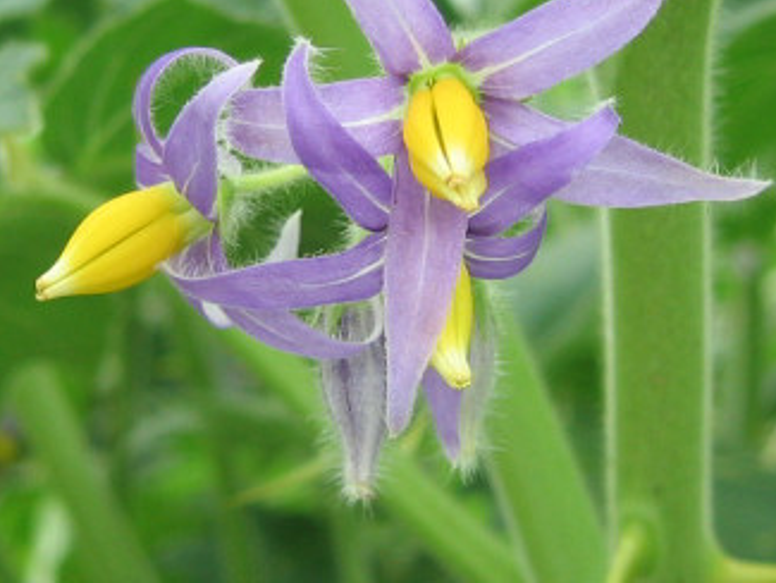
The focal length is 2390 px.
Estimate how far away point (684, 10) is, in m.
0.147
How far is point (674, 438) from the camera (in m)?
0.160
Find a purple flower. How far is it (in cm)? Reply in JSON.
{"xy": [457, 130], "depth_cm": 13.0}
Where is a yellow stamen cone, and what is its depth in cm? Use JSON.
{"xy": [122, 242], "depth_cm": 13.8}
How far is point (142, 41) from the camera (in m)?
0.198
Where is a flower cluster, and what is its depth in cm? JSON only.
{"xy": [390, 182], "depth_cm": 13.1}
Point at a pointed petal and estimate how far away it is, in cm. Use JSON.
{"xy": [617, 166], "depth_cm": 12.9}
